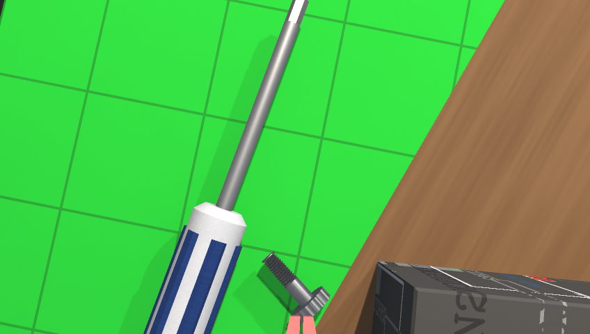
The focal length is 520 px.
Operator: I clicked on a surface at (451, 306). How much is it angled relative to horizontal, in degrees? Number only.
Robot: 0
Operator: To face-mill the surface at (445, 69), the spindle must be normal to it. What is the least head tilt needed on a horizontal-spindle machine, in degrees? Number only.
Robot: 90
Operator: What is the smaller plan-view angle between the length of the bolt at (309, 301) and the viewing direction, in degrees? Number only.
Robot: 45
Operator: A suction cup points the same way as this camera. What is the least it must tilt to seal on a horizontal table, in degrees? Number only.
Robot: 4
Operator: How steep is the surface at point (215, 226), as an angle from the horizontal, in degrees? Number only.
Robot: 4
